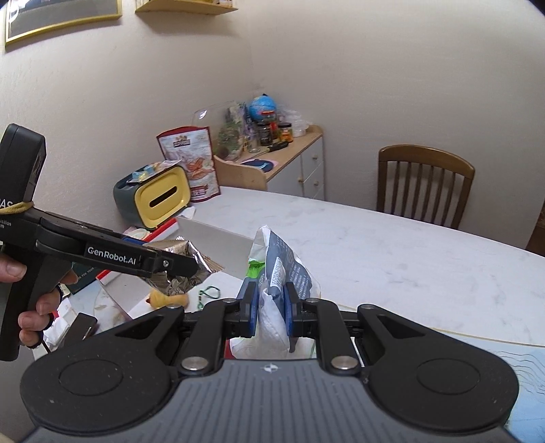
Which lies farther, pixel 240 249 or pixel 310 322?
pixel 240 249

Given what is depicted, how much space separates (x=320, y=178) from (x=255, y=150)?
1.306 feet

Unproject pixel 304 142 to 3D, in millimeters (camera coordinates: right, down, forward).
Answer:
(143, -357, 1030)

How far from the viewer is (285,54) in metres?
1.005

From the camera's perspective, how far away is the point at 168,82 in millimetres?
717

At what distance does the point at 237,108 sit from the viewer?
0.967 meters

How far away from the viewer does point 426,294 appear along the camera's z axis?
0.373m

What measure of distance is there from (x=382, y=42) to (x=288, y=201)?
32.44 inches

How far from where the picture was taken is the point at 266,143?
1030 millimetres

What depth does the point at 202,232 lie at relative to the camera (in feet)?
1.491

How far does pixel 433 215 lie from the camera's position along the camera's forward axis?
989 mm

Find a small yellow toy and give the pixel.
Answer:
(167, 299)

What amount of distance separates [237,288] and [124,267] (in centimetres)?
30.2

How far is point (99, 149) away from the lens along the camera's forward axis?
576 millimetres

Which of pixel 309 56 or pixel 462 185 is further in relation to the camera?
pixel 309 56

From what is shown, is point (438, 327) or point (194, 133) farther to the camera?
point (194, 133)

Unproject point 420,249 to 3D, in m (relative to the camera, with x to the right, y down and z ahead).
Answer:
(0.311, 0.046, 0.463)

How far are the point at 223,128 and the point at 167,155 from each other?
0.302 m
